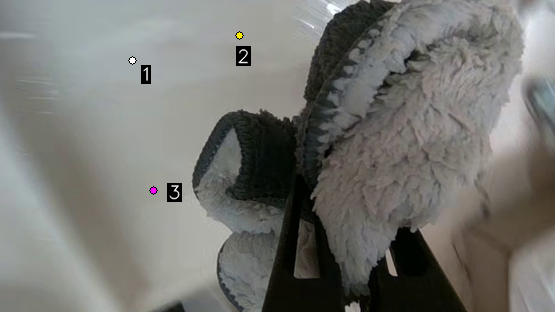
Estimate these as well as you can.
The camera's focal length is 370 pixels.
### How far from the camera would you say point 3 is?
11.3 inches.

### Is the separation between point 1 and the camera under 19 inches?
Yes.

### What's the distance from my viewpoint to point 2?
10.7 inches.

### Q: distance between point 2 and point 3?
5.1 inches.

